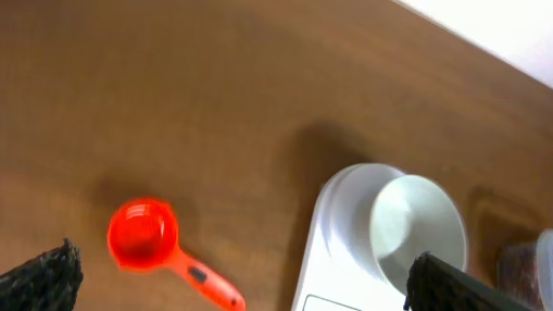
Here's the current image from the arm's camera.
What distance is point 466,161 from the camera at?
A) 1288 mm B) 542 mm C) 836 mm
B)

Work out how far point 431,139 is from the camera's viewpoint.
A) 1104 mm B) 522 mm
B)

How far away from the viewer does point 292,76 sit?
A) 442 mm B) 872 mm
A)

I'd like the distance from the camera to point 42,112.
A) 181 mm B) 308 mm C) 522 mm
B)

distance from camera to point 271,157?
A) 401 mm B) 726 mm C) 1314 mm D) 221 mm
A)

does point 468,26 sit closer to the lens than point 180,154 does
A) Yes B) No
B)

